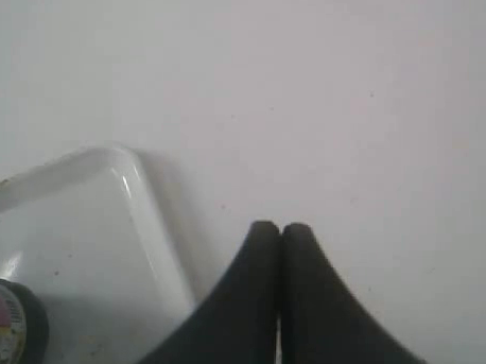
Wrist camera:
Compared with the fingertips, the tray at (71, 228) sits off to the side by 13.1 centimeters to the left.
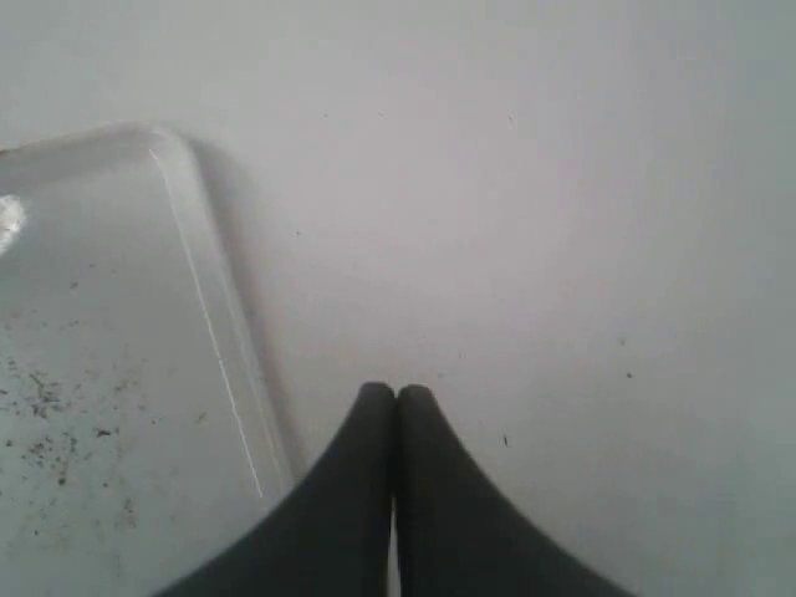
Compared with the fingertips, the tray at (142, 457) sits off to the side by 11.7 centimeters to the left.
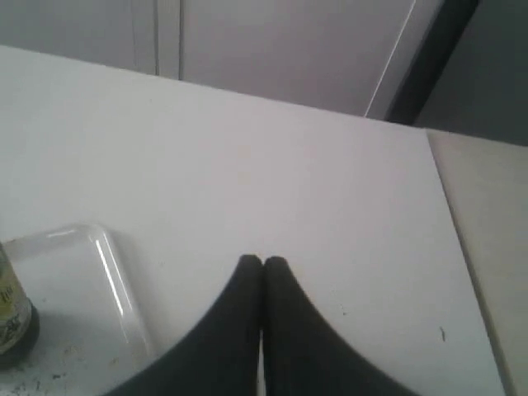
Compared with the fingertips, the soy sauce bottle sits off to the side by 18.1 centimeters to the left.
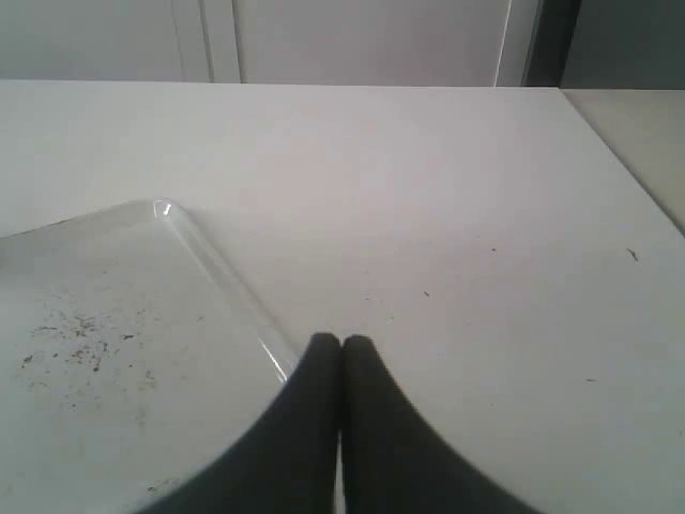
Compared with the fingertips, the tray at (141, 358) sits off to the side by 11.6 centimeters to the left.
